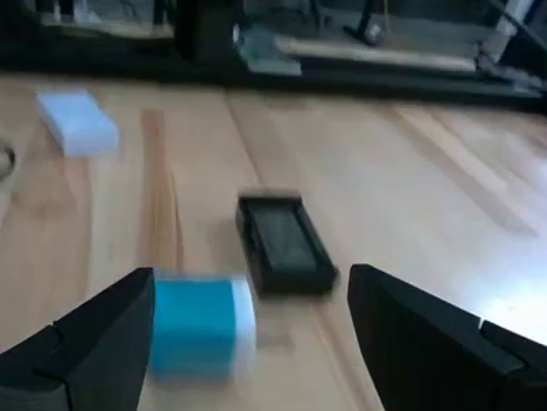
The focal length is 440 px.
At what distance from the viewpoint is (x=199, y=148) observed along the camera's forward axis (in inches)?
11.64

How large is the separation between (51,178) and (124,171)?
41 mm

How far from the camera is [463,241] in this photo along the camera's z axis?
265 millimetres

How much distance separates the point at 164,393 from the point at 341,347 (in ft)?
0.240

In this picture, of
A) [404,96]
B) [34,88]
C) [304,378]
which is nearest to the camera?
[304,378]

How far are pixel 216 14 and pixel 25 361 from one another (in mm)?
350

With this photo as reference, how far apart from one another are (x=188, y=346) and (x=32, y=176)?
15.1cm

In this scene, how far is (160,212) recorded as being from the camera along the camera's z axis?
22.9 centimetres

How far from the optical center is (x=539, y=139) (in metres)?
0.431

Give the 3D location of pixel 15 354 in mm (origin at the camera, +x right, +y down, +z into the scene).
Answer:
(-38, 22, 61)

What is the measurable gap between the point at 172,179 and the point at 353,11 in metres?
4.001

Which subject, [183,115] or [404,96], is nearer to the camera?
[183,115]

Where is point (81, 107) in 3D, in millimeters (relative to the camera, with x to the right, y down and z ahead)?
(-124, -64, 277)

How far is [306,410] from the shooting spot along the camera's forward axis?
0.155 meters

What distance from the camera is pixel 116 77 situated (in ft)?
1.174

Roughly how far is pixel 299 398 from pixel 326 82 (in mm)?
312

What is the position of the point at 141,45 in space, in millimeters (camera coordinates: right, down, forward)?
(-116, -139, 381)

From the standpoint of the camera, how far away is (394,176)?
316mm

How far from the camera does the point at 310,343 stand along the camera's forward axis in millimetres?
180

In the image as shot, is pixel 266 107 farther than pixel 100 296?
Yes

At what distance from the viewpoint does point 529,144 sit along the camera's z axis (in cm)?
42.0

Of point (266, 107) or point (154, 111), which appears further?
point (266, 107)

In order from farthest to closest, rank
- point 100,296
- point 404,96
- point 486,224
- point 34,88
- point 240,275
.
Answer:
point 404,96
point 34,88
point 486,224
point 240,275
point 100,296
